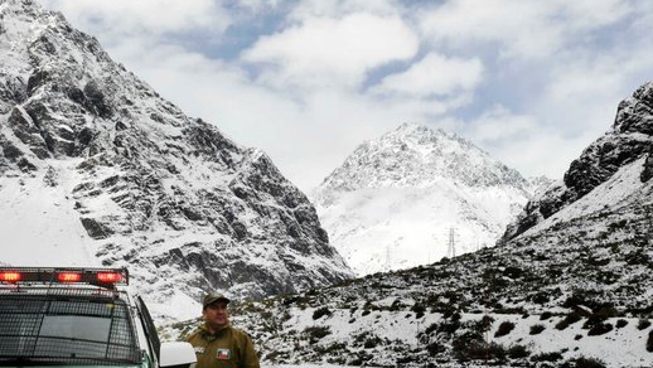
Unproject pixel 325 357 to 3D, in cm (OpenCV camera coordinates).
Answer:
(-3, 787, 3712)

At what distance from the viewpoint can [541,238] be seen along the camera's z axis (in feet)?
228

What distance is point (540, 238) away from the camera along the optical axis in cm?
6981

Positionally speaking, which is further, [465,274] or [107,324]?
[465,274]

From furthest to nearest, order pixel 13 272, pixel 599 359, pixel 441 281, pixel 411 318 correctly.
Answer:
pixel 441 281 → pixel 411 318 → pixel 599 359 → pixel 13 272

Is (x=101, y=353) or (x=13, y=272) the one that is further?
(x=13, y=272)

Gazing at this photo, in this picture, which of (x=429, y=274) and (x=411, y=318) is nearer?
(x=411, y=318)

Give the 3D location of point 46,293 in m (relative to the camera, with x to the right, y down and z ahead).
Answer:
(-2.08, 0.81, 6.00)

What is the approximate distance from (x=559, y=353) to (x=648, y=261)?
24.5m

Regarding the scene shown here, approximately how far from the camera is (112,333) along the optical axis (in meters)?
5.70

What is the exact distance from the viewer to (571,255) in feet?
187

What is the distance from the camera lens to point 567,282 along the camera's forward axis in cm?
4725

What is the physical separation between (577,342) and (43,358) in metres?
23.9

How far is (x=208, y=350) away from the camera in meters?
6.86

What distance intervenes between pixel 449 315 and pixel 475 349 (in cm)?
592

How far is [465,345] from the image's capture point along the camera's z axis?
30.9 meters

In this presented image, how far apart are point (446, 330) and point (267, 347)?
1345 centimetres

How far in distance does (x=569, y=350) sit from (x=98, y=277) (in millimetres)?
22293

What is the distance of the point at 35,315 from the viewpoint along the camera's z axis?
5.70 meters

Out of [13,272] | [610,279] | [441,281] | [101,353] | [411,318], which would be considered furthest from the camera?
[441,281]

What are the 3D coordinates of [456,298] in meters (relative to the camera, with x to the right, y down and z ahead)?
(7.66, 6.70, 48.16)

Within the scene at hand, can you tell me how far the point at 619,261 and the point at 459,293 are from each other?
1005 centimetres

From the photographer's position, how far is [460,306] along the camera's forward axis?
144 feet
